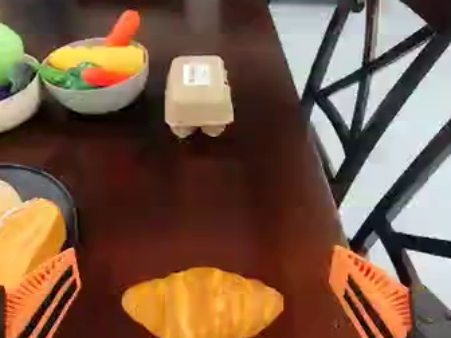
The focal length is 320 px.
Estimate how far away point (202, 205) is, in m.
0.397
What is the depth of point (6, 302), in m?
0.122
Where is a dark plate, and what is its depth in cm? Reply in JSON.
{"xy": [32, 184], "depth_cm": 40.8}
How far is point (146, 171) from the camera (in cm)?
43.7
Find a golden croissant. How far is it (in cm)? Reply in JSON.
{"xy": [199, 309], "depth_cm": 26.8}
